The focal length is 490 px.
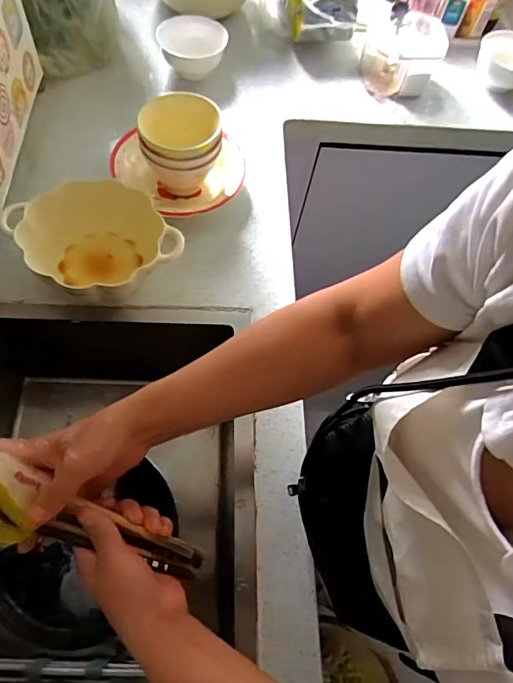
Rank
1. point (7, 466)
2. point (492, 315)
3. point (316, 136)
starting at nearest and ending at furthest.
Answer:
point (492, 315), point (7, 466), point (316, 136)

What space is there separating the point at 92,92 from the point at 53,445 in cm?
80.0

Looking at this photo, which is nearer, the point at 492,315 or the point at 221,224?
the point at 492,315

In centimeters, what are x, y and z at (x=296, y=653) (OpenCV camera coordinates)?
(4.1, 32.0, 50.3)

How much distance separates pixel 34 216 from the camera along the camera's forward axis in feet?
2.093

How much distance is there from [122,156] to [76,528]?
578 millimetres

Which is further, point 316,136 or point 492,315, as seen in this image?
point 316,136

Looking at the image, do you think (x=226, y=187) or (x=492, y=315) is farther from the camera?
(x=226, y=187)

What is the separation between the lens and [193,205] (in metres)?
0.745

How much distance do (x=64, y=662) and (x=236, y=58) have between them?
1.066m

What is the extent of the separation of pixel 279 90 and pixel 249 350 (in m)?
0.727

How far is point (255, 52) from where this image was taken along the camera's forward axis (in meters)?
1.014

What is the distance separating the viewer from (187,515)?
112.6 cm

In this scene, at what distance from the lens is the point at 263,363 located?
404 mm

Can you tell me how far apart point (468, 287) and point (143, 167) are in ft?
1.973

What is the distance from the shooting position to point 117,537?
0.393 m

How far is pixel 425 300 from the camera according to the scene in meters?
0.314

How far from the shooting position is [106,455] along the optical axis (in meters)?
0.384

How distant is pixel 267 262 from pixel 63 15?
577mm

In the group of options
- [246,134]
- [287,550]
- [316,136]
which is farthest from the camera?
[316,136]

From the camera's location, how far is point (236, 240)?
75.9cm

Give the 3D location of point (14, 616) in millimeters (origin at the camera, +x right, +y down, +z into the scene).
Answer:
(-279, 317, 548)

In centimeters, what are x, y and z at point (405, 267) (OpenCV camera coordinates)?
(9.8, -4.9, 33.2)
